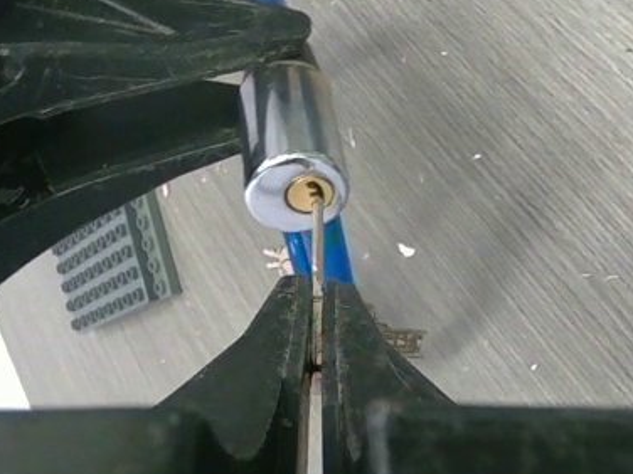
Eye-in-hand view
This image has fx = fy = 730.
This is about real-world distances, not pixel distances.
**Question:** How far is point [546, 52] away from point [344, 247]? Tell me briefly.
**Answer:** It comes to 13.6cm.

**Question:** In this picture, how far from the camera is point [430, 184]? Tell me briefly.
**Answer:** About 34.3cm from the camera.

**Question:** Distance of point [549, 121] from camera < 44cm? Return a boolean.
**Answer:** True

**Question:** For this photo, is point [546, 52] or point [140, 205] closer to the camera? Tell me briefly.
**Answer:** Looks like point [546, 52].

